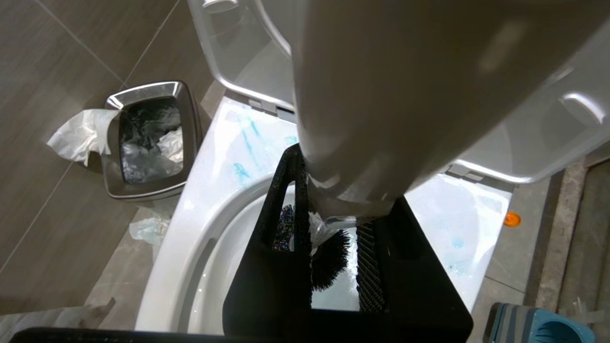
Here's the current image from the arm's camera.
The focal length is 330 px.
1. Does pixel (507, 254) appear closer to the camera than pixel (91, 13) in this picture? Reply YES or NO.
NO
2. What depth would a depth sensor at the camera report for pixel (513, 275)? Roughly is fine.
0.78 m
3. From where this photo was taken, how far away is pixel (495, 283)? Roughly is fine.
0.77 m
